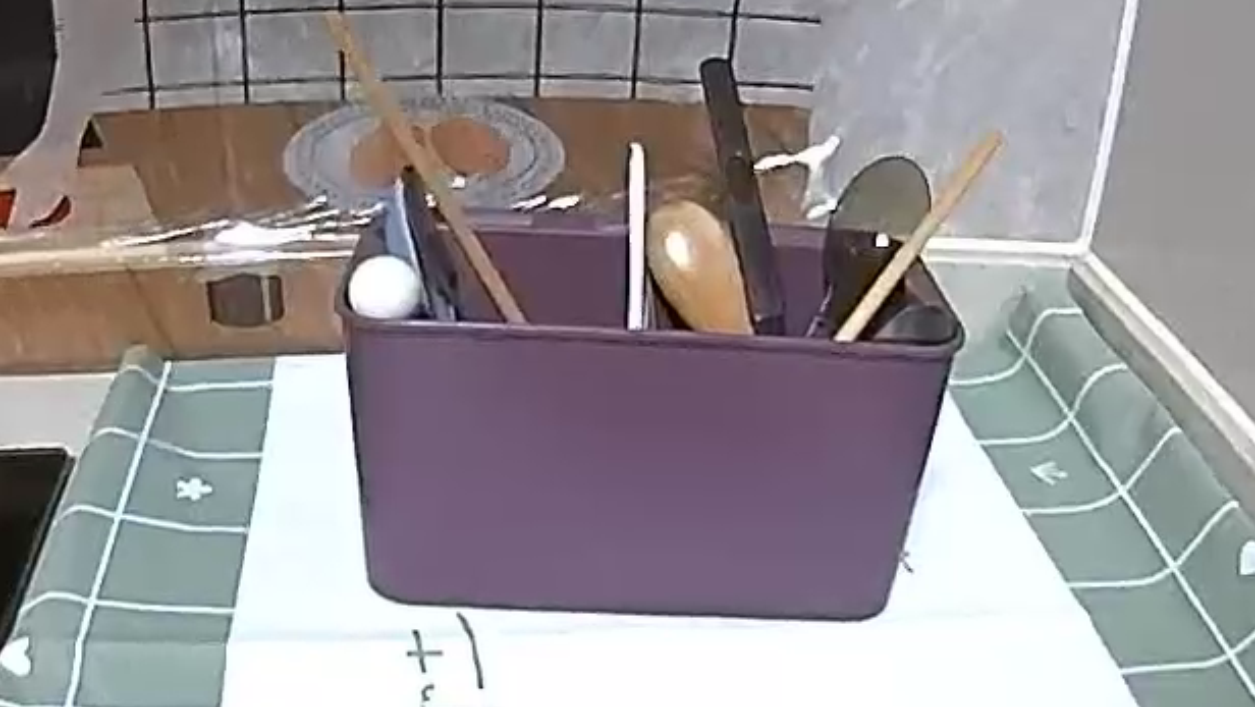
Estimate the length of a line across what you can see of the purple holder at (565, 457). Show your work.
Physical span ≈ 18.1 cm
Opposite edges: (350, 404), (934, 430)
Span in pixels = √((934 - 350)² + (430 - 404)²) = 585 px
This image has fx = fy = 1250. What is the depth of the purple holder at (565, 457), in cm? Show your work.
Distance = focal length · physical span / span in pixels = 1250 · 18.1 / 585 = 38.7 cm
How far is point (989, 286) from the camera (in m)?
0.56
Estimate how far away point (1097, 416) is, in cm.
50.0
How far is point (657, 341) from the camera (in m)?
0.36
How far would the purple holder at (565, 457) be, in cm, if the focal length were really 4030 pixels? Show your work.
Distance = focal length · physical span / span in pixels = 4030 · 18.1 / 585 = 124.7 cm
